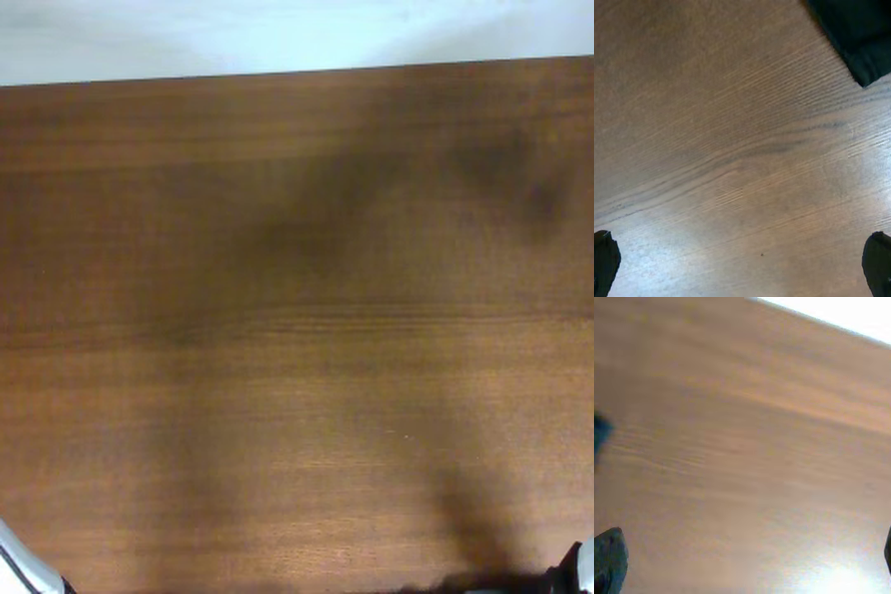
[request] What is the distance between the camera and the surface at (780, 467)? Use a full sentence.
[reply] The range from the camera to the surface at (780, 467) is 13.8 inches.
[request] What is the distance between the camera and the surface at (667, 500)? Use a full sentence.
[reply] The range from the camera to the surface at (667, 500) is 12.4 inches.
[request] What is the distance between the camera and the surface at (755, 563)? Use a full sentence.
[reply] The range from the camera to the surface at (755, 563) is 12.9 inches.
[request] What is the distance between the camera and the surface at (784, 516)? Use a full sentence.
[reply] The range from the camera to the surface at (784, 516) is 13.5 inches.
[request] What is the distance between the camera and the surface at (799, 359)? Use a full sentence.
[reply] The range from the camera to the surface at (799, 359) is 14.8 inches.
[request] What is the distance between the camera and the surface at (644, 538)? Use a full sentence.
[reply] The range from the camera to the surface at (644, 538) is 12.0 inches.
